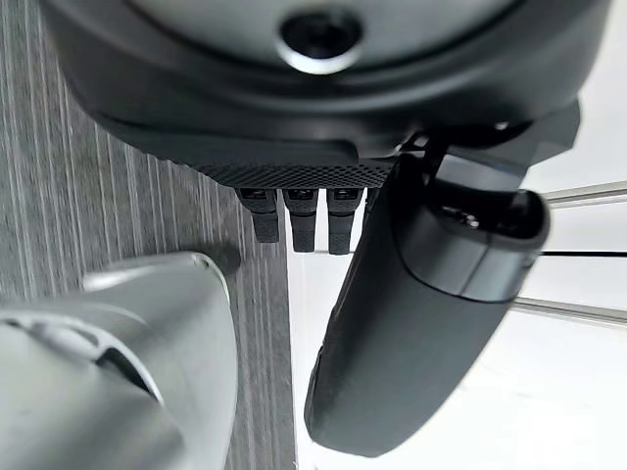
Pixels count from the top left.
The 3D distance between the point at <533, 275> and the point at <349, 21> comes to 240 millimetres.
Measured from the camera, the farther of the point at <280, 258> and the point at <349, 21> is the point at <280, 258>.
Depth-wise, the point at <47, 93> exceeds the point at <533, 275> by 230 millimetres.
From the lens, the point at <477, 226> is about 60 millimetres away.
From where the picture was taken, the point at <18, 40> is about 429 millimetres away.
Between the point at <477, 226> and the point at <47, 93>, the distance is 651 millimetres.
